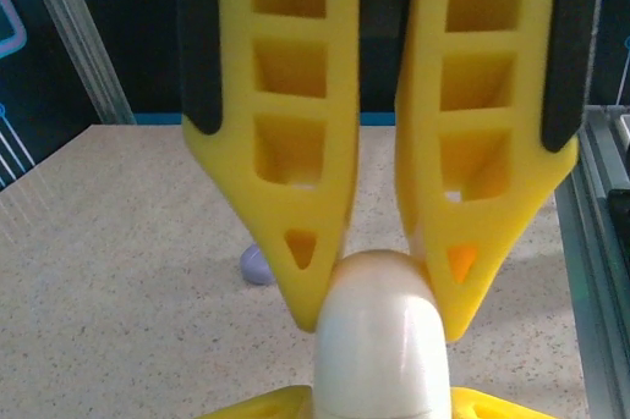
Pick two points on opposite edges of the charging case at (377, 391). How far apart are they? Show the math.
Real size ≈ 2.0 cm
Edges: (312, 394), (449, 388)
Size in the image = √((449 − 312)² + (394 − 388)²) = 137 px
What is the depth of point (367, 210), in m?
0.52
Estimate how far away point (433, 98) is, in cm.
6.9
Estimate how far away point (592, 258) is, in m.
0.44
